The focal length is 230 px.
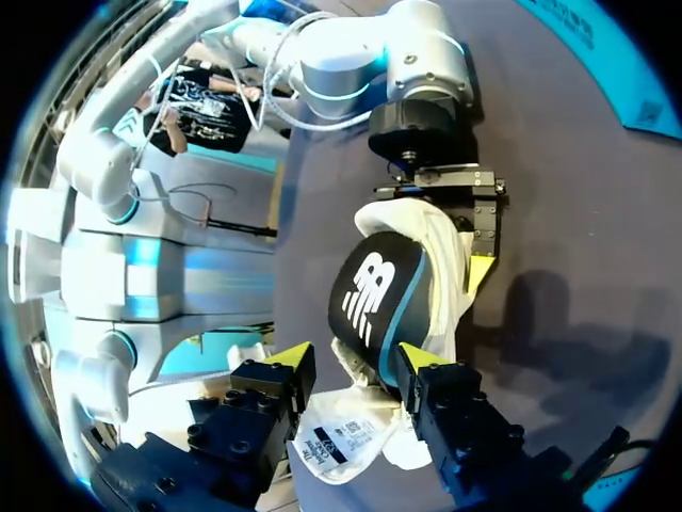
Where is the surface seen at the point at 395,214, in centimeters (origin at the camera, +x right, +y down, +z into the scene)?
(2.5, -3.0, 13.8)

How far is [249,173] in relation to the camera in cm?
211.2

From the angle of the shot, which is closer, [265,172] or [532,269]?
[532,269]

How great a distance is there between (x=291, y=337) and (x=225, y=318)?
436mm

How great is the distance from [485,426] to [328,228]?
34.6 cm

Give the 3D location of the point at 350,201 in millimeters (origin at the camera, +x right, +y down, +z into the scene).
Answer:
(-10, -94, 336)

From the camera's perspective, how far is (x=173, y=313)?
0.490m

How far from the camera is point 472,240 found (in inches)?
7.21

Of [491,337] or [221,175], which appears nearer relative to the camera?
[491,337]

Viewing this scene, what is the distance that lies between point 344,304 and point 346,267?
2.7 centimetres

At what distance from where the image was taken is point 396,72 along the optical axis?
16.5 cm

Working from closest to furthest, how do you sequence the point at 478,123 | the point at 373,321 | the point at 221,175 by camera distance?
the point at 373,321
the point at 478,123
the point at 221,175

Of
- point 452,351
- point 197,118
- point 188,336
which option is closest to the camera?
point 452,351

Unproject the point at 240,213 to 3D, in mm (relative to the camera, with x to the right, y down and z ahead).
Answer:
(-1224, -509, 2106)

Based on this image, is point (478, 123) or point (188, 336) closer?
point (478, 123)

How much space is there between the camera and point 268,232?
4.140 feet

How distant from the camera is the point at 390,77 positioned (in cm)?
17.5

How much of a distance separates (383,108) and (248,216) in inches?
93.98

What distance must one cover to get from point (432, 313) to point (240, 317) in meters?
0.788

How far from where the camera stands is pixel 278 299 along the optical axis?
1.535 ft

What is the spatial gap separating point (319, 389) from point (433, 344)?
30.6 cm

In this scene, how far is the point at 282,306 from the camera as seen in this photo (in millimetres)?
453

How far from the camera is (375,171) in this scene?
30.5cm
